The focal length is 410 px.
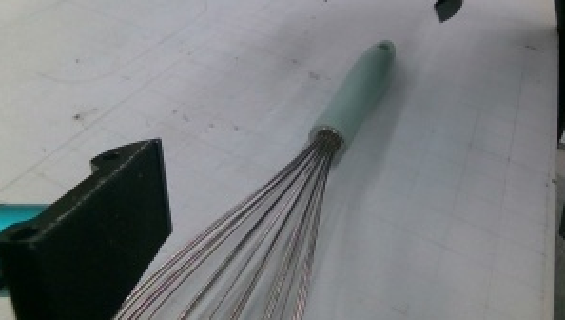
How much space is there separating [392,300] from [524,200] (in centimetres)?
10.0

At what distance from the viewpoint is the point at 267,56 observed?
0.975 ft

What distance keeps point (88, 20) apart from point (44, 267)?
0.30 meters

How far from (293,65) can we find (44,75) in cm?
15.7

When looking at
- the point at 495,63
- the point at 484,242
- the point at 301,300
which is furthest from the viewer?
the point at 495,63

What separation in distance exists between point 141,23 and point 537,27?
34.7 cm

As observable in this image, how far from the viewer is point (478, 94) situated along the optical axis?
0.28 m

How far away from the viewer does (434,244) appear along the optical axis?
19.4 centimetres

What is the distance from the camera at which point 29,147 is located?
22.6 cm

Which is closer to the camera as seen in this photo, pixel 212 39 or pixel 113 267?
pixel 113 267

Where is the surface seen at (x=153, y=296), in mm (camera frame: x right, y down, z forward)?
(-51, 54, 173)

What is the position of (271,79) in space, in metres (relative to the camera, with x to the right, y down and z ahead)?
(-0.007, -0.055, 0.278)

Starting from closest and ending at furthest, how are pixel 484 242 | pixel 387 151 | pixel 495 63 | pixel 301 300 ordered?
pixel 301 300 → pixel 484 242 → pixel 387 151 → pixel 495 63

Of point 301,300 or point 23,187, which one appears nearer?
point 301,300

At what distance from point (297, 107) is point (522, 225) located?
0.468 feet

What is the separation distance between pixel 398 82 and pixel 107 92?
0.621 ft

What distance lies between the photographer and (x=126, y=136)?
0.770ft

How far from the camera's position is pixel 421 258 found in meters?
0.19

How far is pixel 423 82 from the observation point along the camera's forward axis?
28.4 cm

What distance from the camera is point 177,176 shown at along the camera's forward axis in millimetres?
216

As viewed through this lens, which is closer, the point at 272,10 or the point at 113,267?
the point at 113,267

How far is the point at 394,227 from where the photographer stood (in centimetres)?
20.0

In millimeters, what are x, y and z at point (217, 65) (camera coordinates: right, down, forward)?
(-43, -65, 285)
